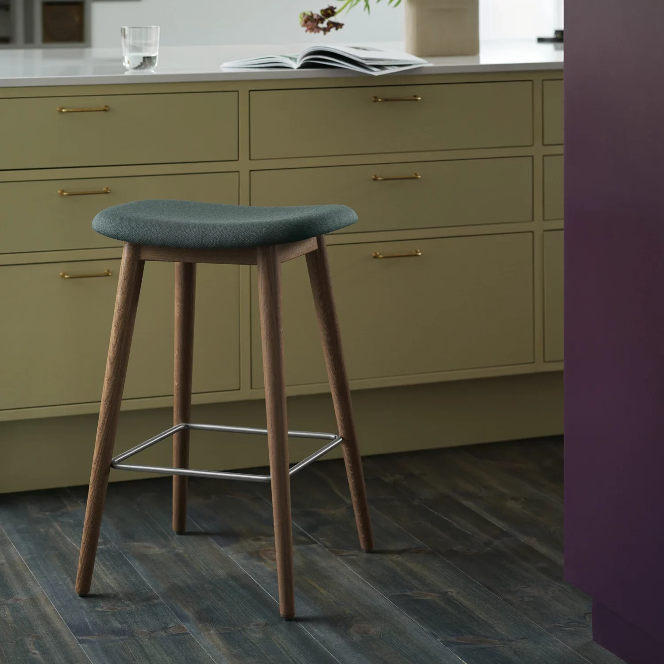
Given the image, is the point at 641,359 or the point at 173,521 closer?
the point at 641,359

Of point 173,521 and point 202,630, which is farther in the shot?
point 173,521

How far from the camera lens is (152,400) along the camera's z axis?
450 centimetres

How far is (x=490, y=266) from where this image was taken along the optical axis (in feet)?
16.0

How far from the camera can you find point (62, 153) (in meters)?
4.22

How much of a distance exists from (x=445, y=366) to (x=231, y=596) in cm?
147

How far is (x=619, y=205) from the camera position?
2.79 meters

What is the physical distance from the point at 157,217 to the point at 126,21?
7.44 m

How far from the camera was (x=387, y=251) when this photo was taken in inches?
185

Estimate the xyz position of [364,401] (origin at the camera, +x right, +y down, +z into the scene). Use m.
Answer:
(0.08, 0.18, 4.94)

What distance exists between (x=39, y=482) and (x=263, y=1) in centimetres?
663

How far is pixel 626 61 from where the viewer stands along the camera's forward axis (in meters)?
2.71

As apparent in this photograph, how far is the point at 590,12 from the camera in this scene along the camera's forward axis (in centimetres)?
283

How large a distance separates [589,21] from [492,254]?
205 cm

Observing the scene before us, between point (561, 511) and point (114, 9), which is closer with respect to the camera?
point (561, 511)

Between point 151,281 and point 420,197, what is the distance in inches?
28.5

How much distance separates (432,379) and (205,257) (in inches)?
65.4

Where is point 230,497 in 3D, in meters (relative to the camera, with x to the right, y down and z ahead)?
(-0.24, 0.39, 4.47)

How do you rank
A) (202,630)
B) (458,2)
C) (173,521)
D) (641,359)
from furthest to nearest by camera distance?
(458,2)
(173,521)
(202,630)
(641,359)

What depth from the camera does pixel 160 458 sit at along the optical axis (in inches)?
187

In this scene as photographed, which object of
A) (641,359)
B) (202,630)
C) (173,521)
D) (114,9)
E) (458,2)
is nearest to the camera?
(641,359)

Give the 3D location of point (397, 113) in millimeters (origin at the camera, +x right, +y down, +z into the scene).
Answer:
(157, -526, 4614)

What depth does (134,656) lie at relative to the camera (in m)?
3.17
